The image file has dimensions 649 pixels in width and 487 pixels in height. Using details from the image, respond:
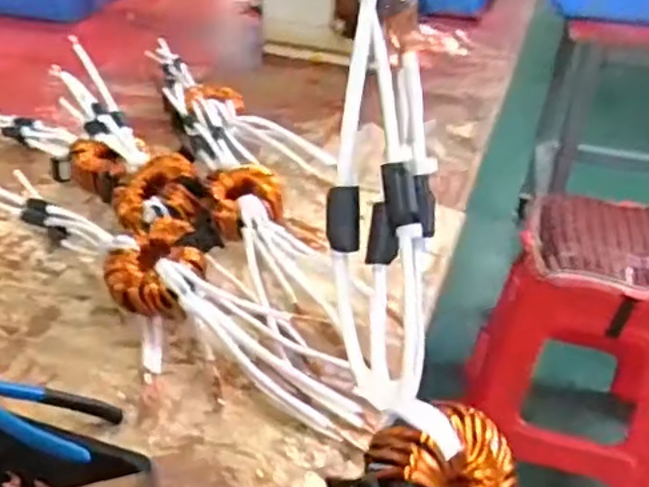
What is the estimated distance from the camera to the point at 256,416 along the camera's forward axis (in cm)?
58.4

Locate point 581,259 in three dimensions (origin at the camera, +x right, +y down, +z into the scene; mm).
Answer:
(401, 28, 1216)

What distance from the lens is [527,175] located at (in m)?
2.18

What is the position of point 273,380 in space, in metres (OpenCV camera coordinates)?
(-0.041, 0.112, 0.606)

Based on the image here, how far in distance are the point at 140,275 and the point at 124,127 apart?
0.832ft

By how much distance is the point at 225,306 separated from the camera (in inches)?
25.89

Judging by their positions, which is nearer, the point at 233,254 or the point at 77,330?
the point at 77,330

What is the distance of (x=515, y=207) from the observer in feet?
7.29

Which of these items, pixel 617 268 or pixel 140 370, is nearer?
pixel 140 370

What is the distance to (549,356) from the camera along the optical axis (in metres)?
1.52

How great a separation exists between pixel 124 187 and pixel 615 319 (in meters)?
0.80

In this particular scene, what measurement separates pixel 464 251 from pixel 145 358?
187.0 cm

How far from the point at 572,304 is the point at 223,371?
2.426 ft

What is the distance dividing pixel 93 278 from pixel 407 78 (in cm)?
42.6

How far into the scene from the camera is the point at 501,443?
1.237 feet

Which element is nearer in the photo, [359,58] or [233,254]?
[359,58]

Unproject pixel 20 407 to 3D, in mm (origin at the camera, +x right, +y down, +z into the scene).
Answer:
(-234, 126, 562)

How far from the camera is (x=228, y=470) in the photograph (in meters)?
0.54

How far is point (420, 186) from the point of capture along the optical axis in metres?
0.38

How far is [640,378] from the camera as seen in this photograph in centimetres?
123.3

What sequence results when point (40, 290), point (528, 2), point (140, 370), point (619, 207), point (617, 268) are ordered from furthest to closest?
point (528, 2), point (619, 207), point (617, 268), point (40, 290), point (140, 370)

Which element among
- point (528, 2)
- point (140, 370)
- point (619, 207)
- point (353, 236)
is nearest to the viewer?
point (353, 236)

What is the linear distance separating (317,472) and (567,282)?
2.483 ft
